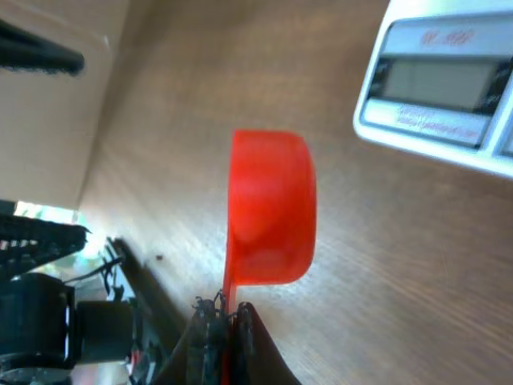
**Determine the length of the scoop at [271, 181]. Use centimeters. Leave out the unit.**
4.7

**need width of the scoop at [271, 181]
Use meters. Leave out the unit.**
0.025

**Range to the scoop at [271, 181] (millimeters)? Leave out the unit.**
100

